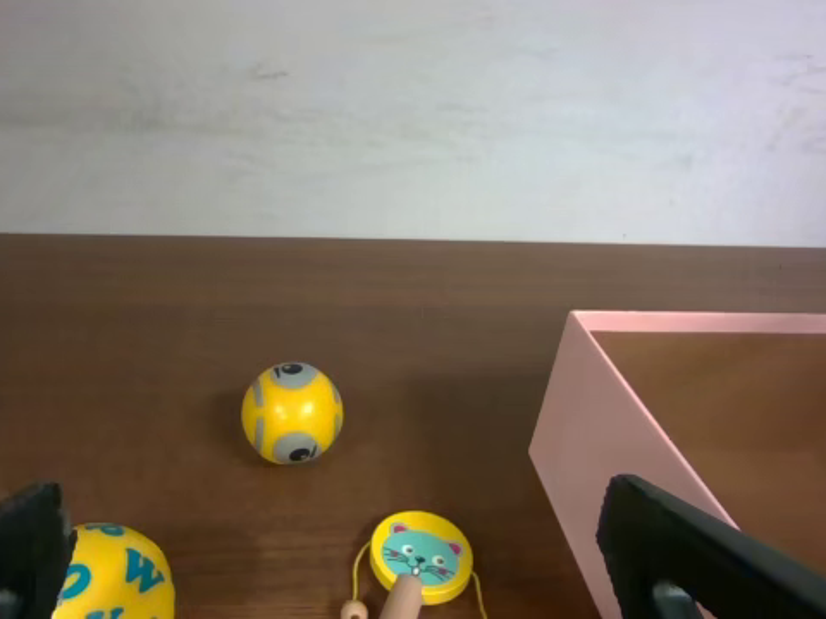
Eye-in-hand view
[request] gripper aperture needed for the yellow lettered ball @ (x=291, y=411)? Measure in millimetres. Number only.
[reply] 57
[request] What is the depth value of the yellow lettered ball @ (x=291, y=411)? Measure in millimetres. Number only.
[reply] 305
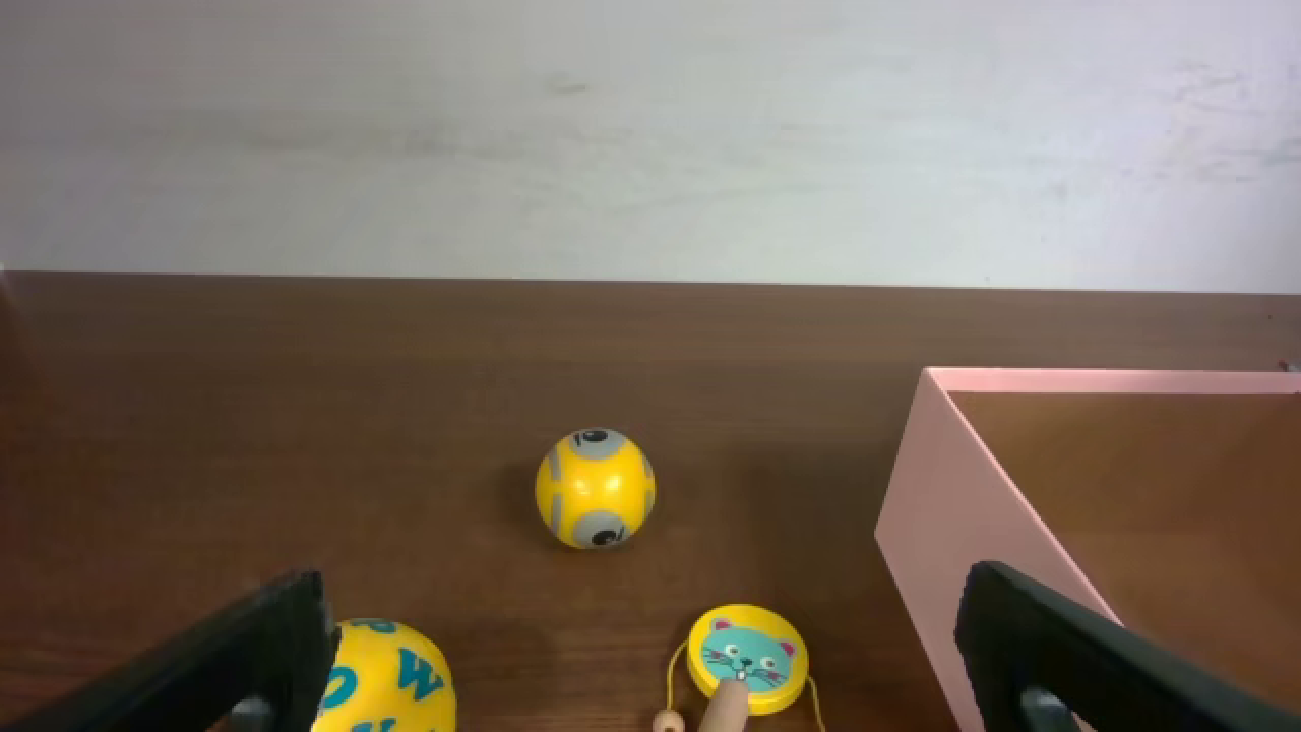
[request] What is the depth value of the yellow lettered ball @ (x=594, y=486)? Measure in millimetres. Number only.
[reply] 305
